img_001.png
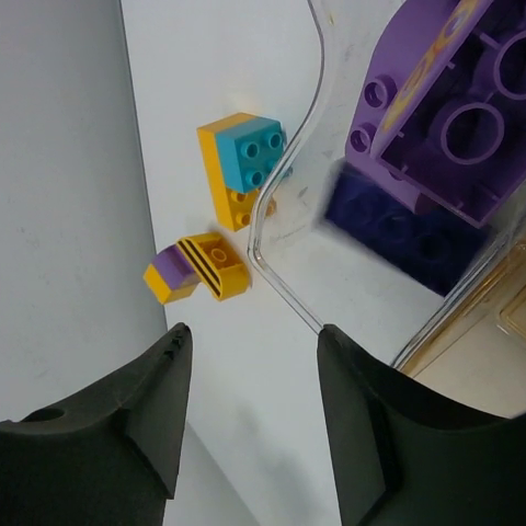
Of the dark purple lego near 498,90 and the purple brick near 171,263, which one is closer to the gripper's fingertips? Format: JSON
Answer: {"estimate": "dark purple lego"}
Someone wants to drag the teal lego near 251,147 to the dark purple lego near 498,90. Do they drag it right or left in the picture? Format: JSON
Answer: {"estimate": "right"}
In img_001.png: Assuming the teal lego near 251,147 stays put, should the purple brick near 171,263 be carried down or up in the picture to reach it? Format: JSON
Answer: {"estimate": "up"}
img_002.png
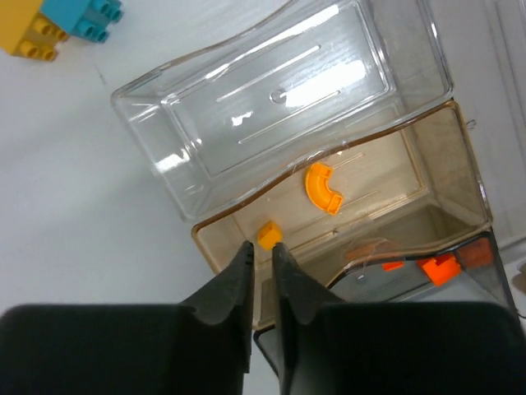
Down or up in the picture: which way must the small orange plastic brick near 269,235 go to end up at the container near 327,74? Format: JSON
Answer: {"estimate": "up"}
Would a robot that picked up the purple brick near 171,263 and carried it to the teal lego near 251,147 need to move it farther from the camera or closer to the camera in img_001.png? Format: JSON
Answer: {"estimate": "closer"}
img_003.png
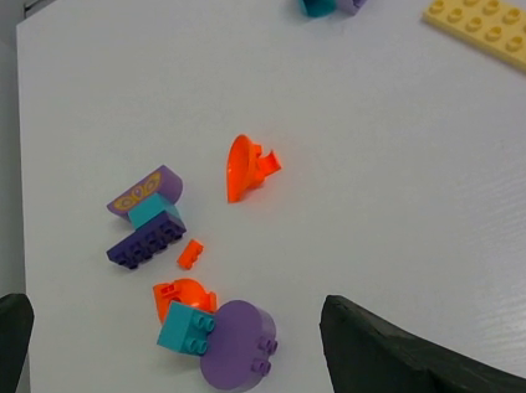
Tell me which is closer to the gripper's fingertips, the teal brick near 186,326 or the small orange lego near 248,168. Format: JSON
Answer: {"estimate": "teal brick"}
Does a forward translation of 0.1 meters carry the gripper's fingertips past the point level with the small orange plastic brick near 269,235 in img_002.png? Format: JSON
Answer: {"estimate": true}
